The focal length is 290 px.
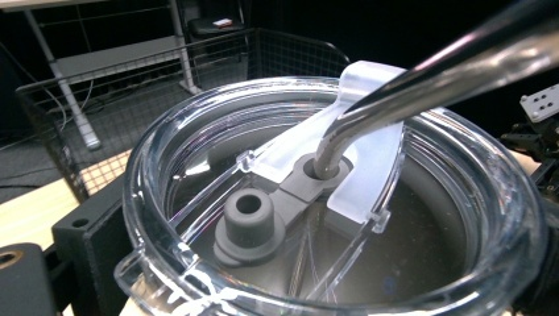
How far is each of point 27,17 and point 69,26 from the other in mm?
170

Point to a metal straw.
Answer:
(422,79)

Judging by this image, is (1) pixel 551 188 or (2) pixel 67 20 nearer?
(1) pixel 551 188

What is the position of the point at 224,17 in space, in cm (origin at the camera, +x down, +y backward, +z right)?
(-104.3, -211.1, -40.7)

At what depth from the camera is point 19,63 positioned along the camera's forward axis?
60.34 inches

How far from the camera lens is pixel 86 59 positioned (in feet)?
5.39

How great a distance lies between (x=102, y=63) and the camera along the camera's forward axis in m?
1.70

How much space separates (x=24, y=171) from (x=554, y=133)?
1925 mm

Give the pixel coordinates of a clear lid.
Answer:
[330,198]

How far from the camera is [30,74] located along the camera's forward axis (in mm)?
1594

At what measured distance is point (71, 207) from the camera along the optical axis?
371mm

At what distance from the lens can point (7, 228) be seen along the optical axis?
0.35 metres

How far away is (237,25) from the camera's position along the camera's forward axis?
202.8 cm

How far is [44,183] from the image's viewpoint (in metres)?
1.34

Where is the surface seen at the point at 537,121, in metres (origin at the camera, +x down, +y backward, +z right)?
(-0.042, -0.322, 0.292)

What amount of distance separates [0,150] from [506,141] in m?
2.18

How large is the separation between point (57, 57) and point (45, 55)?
64 mm

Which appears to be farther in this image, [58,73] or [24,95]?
[58,73]
